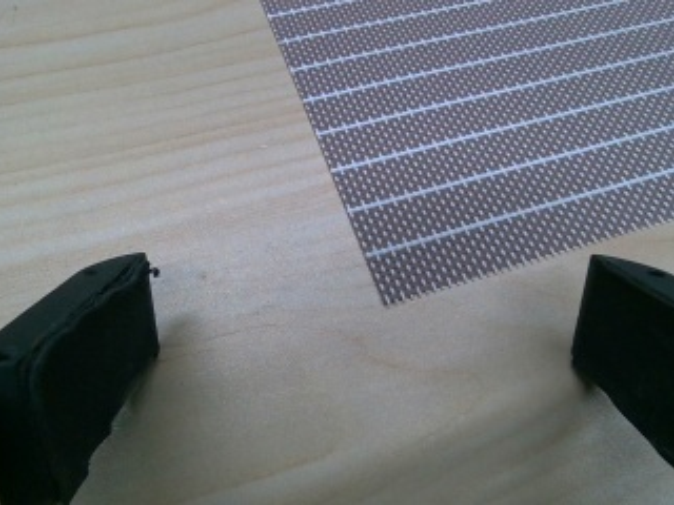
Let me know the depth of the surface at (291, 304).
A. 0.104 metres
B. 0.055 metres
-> A
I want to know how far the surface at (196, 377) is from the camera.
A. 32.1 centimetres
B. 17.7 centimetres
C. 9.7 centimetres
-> C
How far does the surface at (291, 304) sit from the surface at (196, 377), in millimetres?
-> 26 millimetres.
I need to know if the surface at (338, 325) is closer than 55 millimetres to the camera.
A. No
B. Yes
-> A
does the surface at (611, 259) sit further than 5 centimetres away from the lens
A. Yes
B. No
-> A
